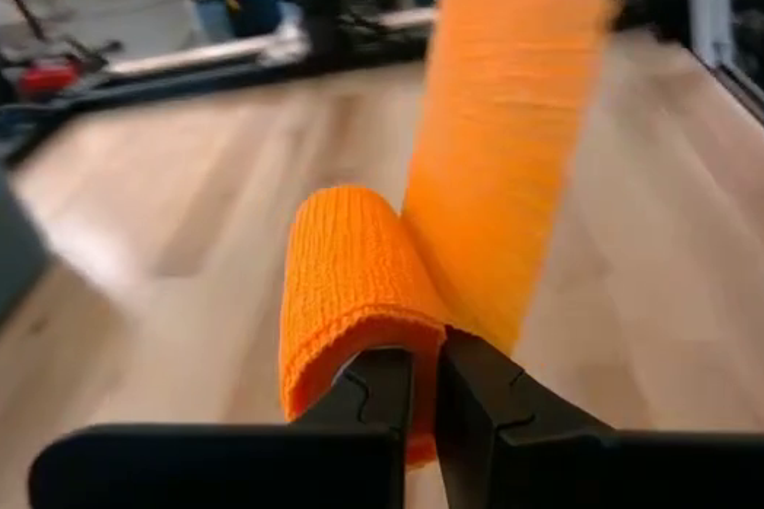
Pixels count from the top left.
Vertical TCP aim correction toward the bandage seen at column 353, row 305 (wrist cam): Up
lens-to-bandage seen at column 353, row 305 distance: 90 mm
